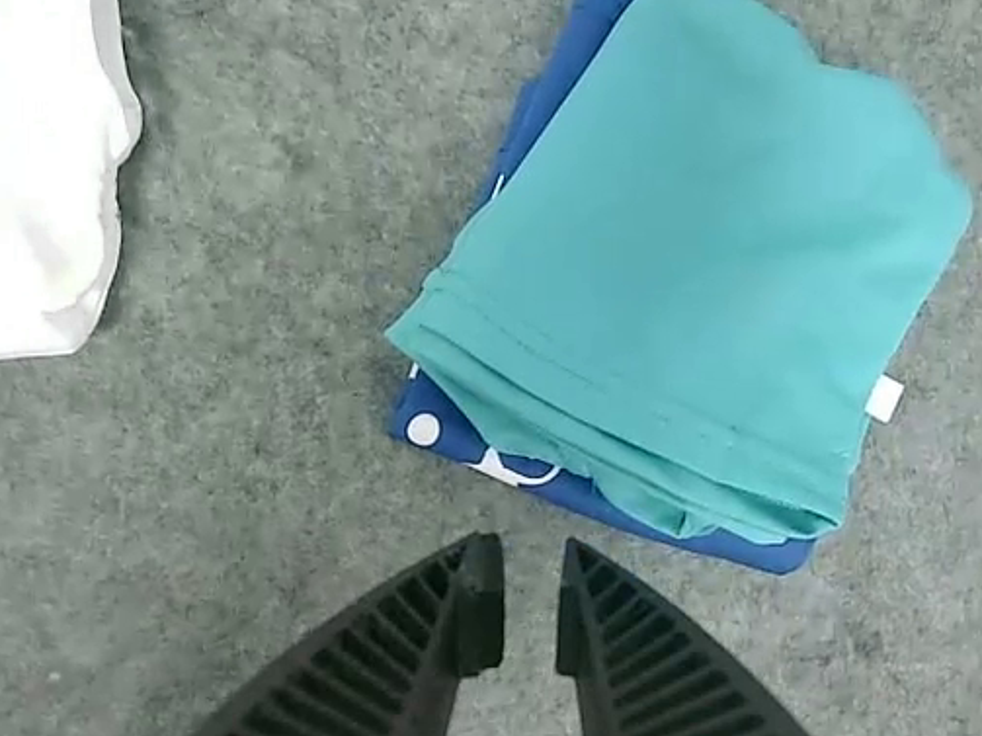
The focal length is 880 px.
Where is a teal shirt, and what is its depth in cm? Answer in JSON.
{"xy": [701, 282], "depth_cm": 27.5}
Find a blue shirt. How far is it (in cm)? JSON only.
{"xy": [565, 487], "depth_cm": 28.7}
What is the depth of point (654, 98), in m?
0.28
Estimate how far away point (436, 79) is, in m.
0.29
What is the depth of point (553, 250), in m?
0.26
